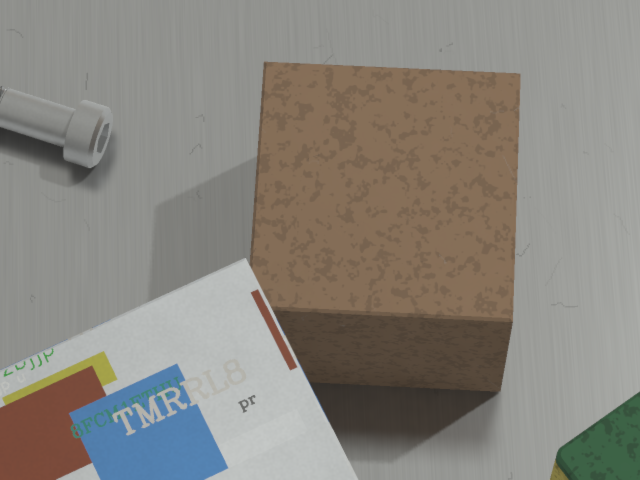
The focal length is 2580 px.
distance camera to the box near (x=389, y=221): 68.4cm
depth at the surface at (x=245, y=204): 75.4cm
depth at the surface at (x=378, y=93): 69.7cm
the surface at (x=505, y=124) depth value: 69.4cm
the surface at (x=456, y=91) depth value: 69.7cm
